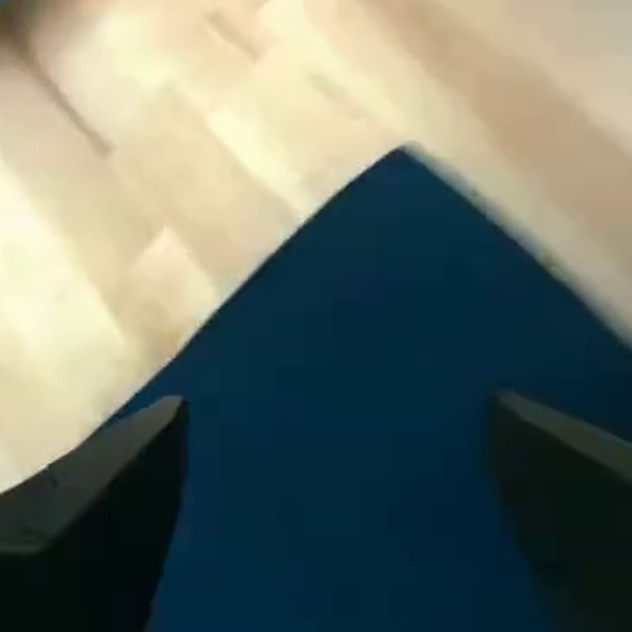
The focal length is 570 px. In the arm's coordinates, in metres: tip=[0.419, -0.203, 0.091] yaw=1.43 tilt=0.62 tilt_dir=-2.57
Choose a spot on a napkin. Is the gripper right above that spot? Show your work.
Napkin: at (416, 404)
Where the gripper would land: (420, 398)
Gap right in the picture ≈ -0.002 m
Gap up in the picture ≈ -0.001 m
Picture right, in the arm's axes = (cos(yaw), sin(yaw)) = (cos(1.43), sin(1.43)) = (0.140, 0.990)
Picture up, in the arm's axes = (-sin(yaw), cos(yaw)) = (-0.990, 0.140)
Move = gap right × picture right + gap up × picture up = -0.002 × (0.140, 0.990) + (-0.001) × (-0.990, 0.140) = (0.001, -0.002) m
New position = tip + move = (0.419, -0.203) + (0.001, -0.002) = (0.420, -0.205) m
Distance to move = √(0.001² + (-0.002)²) = 0.002 m
Lined up (within 0.02 m)? 0.002 < 0.02, so yes
